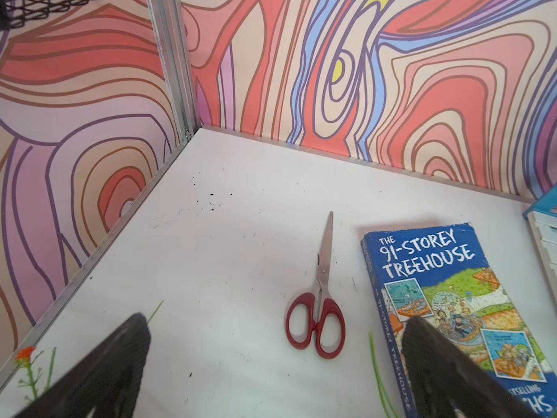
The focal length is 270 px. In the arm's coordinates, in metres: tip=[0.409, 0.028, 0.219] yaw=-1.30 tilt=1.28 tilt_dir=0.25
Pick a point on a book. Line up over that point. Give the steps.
Book: pixel (433, 277)
Going straight down, the gripper lands at: (253, 416)
Gap right in the picture ≈ 0.196 m
Gap up in the picture ≈ 0.112 m
Picture right, in the arm's axes = (cos(yaw), sin(yaw)) = (cos(-1.30), sin(-1.30)) = (0.267, -0.964)
Picture up, in the arm's axes = (-sin(yaw), cos(yaw)) = (0.964, 0.267)
Move = gap right * picture right + gap up * picture up = 0.196 * (0.267, -0.964) + 0.112 * (0.964, 0.267) = (0.160, -0.159) m
New position = tip + move = (0.409, 0.028) + (0.160, -0.159) = (0.569, -0.131) m
Distance to move = sqrt(0.160^2 + (-0.159)^2) = 0.226 m
Already lined up (within 0.02 m)? 0.226 >= 0.02, so no
